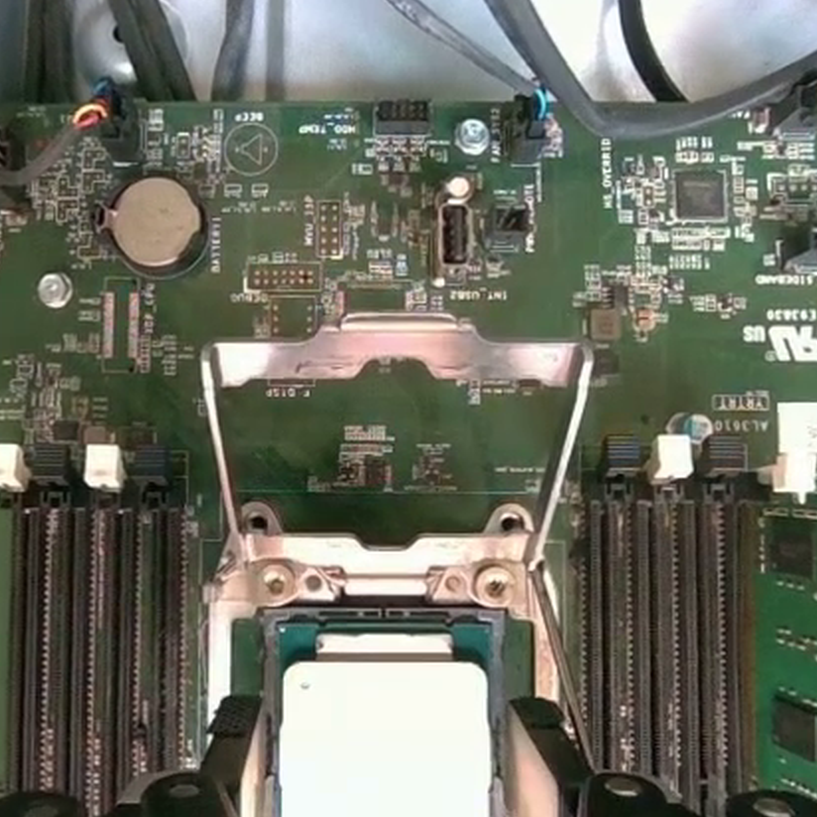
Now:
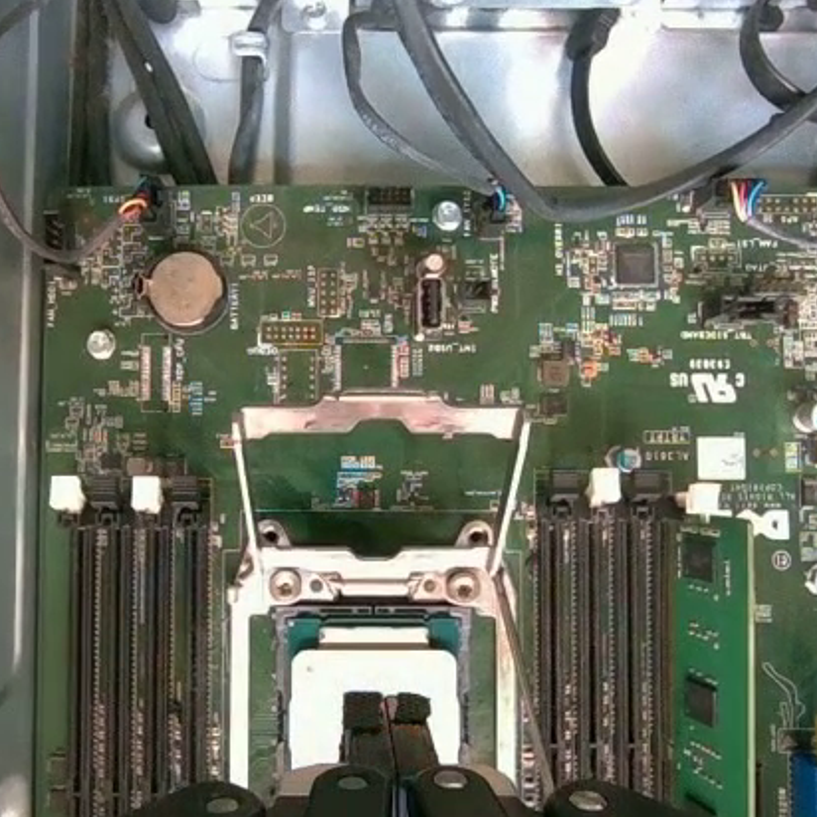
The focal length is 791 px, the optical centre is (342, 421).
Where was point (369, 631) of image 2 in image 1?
[379, 639]
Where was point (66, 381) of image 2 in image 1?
[12, 335]
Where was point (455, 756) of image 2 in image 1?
[484, 792]
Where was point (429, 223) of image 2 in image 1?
[450, 145]
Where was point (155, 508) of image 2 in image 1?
[114, 485]
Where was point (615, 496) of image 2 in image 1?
[685, 471]
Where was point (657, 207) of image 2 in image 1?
[725, 126]
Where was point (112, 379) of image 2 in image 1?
[67, 332]
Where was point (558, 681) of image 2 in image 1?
[611, 701]
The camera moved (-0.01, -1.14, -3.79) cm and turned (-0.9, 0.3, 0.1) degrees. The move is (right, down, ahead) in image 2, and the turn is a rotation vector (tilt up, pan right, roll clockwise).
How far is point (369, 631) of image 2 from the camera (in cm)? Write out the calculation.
In image 1: (379, 639)
Lens distortion: small
Without the rotation = (379, 639) rotated by (0.9, -0.3, -0.1) degrees = (375, 626)
Parallax in x = 375 − 369 = 6 px, too small to triangulate
Estimated depth ≈ 20.3 cm
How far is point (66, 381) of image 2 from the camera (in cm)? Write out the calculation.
In image 1: (12, 335)
Lens distortion: small
Without the rotation = (12, 335) rotated by (0.9, -0.3, -0.1) degrees = (6, 323)
Parallax in x = 6 − 66 = -60 px
Pixels from centre = 6 − 342 = -336 px
Depth = (focal length × move right − pixels from centre × move ahead) ÷ parallax = (791 × (-0.01) − (-336) × (-3.79)) ÷ (-60) = (-7.91 − 1273.44) ÷ (-60) = -1281.35 ÷ (-60) = 21.4 cm
